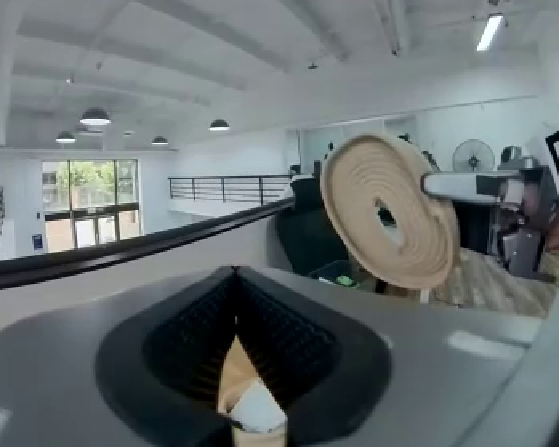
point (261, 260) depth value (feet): 4.1
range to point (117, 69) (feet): 11.8
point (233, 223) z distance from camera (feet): 3.5
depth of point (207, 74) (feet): 15.4
